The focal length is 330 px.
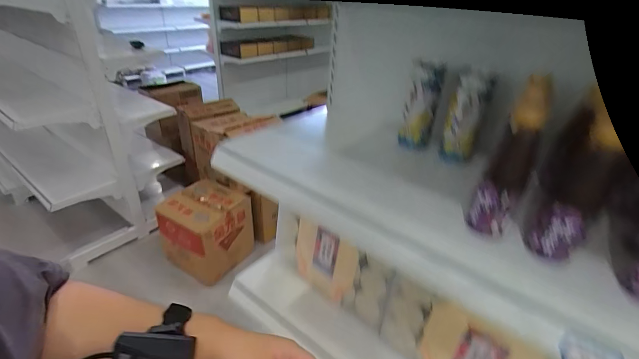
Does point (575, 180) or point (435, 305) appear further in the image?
point (435, 305)

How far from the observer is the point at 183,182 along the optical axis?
7.741ft

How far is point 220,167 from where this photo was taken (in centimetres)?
50.3

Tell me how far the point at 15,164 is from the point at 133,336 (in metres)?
2.573

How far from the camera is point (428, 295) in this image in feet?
1.571

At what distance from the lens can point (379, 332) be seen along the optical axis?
1.846 ft

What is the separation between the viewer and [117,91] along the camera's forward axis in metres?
2.276

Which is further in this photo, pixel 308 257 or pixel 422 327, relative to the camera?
pixel 308 257

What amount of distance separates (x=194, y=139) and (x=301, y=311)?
177.0cm

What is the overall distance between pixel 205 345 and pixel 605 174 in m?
0.401

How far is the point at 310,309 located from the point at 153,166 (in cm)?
192.5

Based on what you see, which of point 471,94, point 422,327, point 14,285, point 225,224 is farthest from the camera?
point 225,224

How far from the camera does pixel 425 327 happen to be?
49.8 centimetres

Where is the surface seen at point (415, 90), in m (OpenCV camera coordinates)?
(0.144, -0.133, 0.493)

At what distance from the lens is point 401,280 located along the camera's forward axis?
51.0 centimetres

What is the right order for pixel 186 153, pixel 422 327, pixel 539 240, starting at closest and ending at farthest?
1. pixel 539 240
2. pixel 422 327
3. pixel 186 153

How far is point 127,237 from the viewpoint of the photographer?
2129 mm

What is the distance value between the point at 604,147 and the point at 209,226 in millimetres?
1482

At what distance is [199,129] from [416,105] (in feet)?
5.791

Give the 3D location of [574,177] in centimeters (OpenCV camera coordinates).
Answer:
(22.7, -0.2, 29.3)

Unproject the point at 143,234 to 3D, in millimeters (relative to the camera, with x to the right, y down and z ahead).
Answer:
(-1136, 356, 2122)

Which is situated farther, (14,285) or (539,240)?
(539,240)

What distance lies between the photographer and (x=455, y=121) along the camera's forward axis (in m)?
0.486
